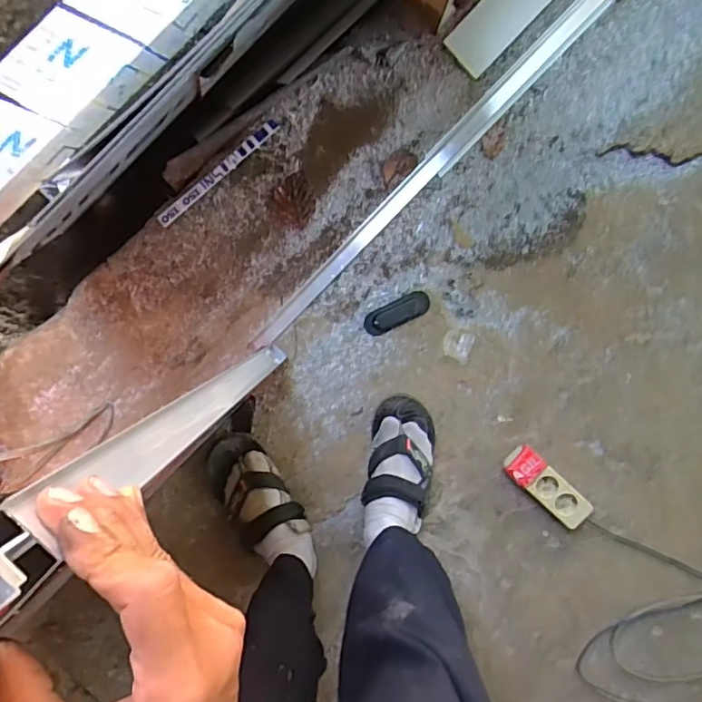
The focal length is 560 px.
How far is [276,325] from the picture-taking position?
0.928 meters

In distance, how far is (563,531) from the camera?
98.7cm

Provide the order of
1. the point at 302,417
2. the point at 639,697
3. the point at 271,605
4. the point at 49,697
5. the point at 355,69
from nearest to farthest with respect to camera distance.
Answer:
1. the point at 49,697
2. the point at 271,605
3. the point at 355,69
4. the point at 302,417
5. the point at 639,697

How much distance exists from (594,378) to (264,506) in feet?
1.979

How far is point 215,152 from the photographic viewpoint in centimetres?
88.8

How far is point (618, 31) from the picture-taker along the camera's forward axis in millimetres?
849

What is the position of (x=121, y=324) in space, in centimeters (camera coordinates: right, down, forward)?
(-37.6, -4.4, 92.0)

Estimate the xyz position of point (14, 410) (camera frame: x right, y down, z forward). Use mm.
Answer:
(-556, 98, 932)

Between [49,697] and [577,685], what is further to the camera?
[577,685]

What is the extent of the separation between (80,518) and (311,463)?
76.8cm

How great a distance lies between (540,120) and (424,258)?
276mm

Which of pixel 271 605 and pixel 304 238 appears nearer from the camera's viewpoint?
pixel 271 605

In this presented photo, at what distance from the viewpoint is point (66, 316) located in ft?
3.008

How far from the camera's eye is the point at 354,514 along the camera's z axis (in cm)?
100.7

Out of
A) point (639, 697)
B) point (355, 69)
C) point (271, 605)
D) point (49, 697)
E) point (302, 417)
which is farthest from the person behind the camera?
point (639, 697)

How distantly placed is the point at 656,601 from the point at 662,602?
1.4cm

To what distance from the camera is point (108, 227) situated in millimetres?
1036

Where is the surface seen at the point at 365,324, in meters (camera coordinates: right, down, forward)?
(0.023, -0.044, 0.936)

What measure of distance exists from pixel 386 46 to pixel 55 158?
0.525 m

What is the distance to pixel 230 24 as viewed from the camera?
0.857m

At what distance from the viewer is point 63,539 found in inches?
8.87

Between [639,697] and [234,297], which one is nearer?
[234,297]

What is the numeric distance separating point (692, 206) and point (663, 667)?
84.0 centimetres
